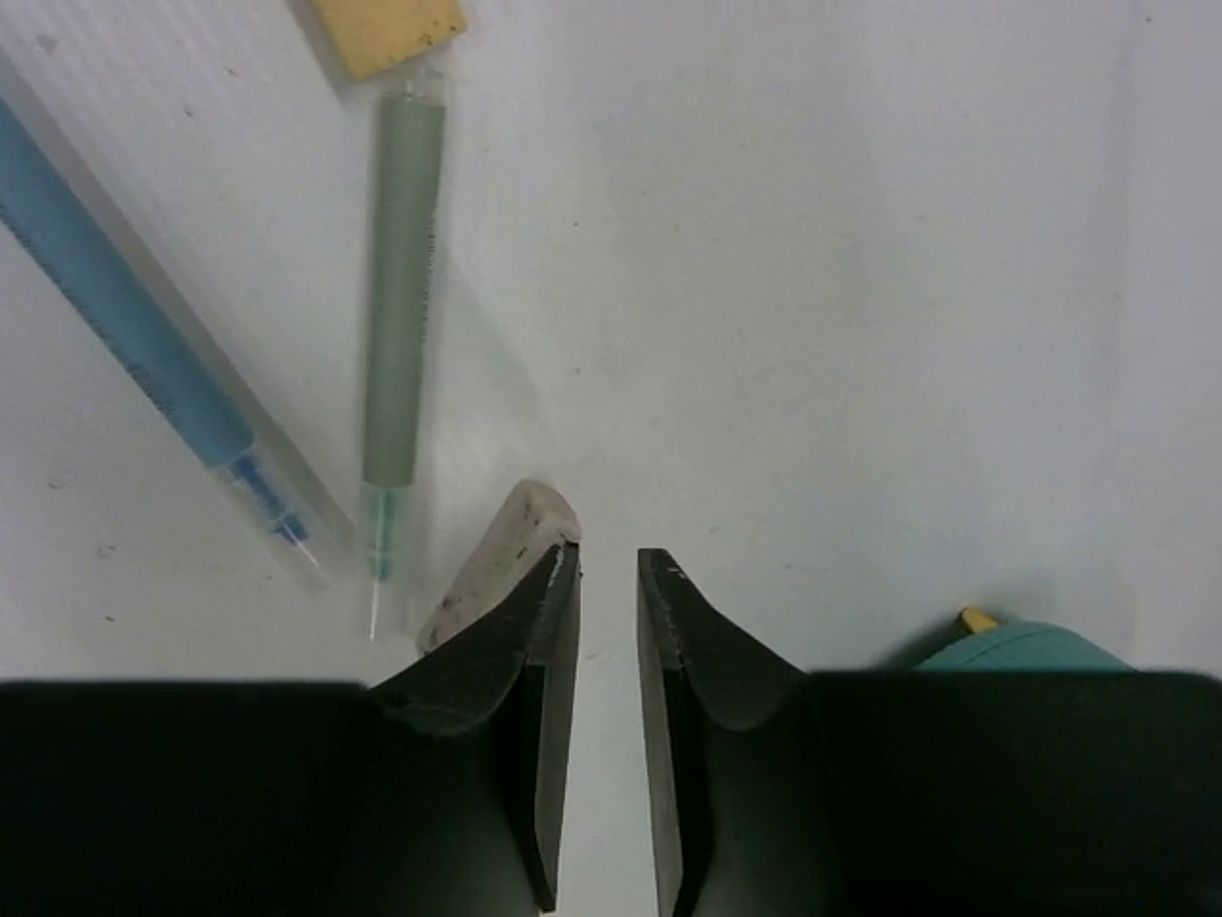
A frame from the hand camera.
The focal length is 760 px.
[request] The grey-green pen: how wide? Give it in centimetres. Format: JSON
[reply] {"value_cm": 1.0}
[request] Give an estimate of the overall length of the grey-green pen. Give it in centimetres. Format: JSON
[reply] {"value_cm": 12.2}
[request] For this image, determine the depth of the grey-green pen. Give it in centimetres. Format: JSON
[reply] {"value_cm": 13.7}
